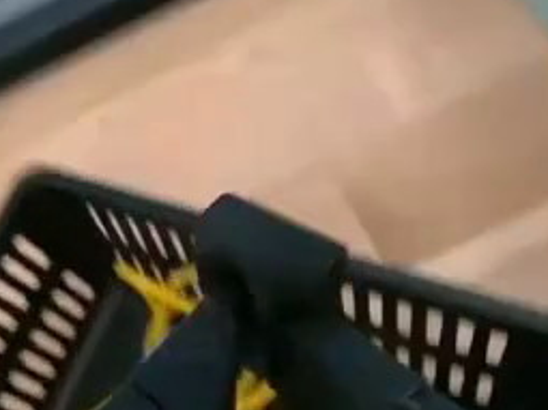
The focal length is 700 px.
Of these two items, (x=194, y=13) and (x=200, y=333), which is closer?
(x=200, y=333)

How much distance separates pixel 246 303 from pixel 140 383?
3.4 centimetres

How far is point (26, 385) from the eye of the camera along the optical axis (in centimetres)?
20.3

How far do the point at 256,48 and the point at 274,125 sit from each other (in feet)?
0.12

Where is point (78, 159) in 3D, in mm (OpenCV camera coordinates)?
(-75, -17, 260)

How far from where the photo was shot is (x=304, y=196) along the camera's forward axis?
234mm

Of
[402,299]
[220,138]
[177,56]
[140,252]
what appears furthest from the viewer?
[177,56]

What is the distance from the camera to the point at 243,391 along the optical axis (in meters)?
0.17

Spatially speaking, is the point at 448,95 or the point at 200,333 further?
the point at 448,95

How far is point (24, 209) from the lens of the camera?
0.19 metres

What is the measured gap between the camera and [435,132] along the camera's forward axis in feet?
0.77

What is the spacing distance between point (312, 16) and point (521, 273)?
0.12 metres

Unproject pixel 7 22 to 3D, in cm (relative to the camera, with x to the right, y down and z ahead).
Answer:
(-11.2, -7.7, 28.0)

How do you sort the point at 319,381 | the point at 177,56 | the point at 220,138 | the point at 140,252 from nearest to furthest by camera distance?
the point at 319,381, the point at 140,252, the point at 220,138, the point at 177,56

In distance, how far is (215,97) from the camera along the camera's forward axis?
0.26 m

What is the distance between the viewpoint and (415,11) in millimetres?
260

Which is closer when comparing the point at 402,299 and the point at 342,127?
the point at 402,299

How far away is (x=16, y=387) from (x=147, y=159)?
94 mm

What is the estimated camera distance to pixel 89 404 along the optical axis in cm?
21.0

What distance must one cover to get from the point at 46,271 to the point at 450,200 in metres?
0.13

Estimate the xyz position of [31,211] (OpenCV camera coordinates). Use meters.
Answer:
(-0.070, 0.002, 0.192)

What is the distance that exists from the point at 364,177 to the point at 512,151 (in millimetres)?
46

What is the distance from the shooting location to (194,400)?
0.230ft
